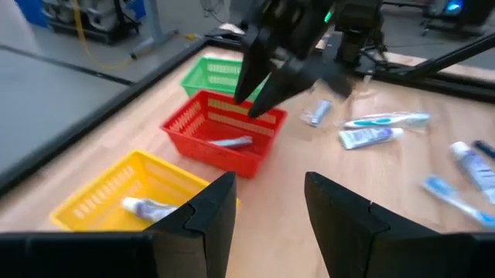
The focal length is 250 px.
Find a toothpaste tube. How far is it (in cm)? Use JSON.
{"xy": [147, 208], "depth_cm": 28.5}
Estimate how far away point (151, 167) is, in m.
0.306
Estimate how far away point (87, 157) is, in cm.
37.0
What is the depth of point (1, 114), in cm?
178.5
